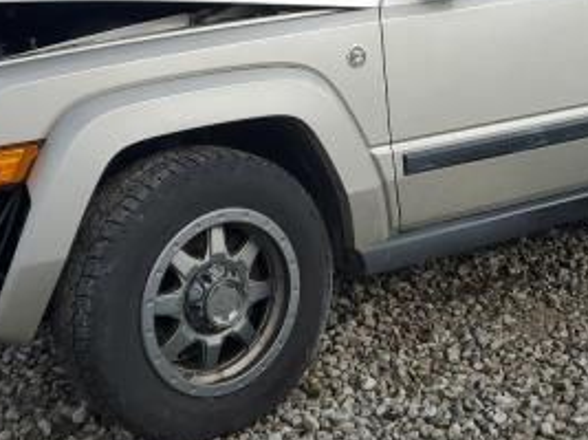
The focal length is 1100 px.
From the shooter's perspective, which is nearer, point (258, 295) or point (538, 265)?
point (258, 295)

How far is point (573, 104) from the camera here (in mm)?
3937

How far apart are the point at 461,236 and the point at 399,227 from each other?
0.26 meters

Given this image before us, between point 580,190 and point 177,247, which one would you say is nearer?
point 177,247

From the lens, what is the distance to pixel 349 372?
390 centimetres

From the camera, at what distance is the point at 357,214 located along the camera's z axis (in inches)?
141

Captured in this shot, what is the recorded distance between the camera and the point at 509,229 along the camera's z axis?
3972 millimetres

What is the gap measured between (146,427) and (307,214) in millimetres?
791

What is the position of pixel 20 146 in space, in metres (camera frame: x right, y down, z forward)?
(-0.75, -0.20, 3.05)

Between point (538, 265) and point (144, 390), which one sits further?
point (538, 265)

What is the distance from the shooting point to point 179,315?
10.9ft

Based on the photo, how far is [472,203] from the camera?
3.86m

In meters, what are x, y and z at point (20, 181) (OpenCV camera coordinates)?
(-0.76, -0.11, 3.10)

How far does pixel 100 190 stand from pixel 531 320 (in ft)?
6.12

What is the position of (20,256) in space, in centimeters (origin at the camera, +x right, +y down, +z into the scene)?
(-75, 10, 308)

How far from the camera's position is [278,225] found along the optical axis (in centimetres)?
339

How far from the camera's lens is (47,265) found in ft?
10.2

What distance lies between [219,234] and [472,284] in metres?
1.64

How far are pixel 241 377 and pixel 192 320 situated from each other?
24cm

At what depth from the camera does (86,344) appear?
3.16 meters

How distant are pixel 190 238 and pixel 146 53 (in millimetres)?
556
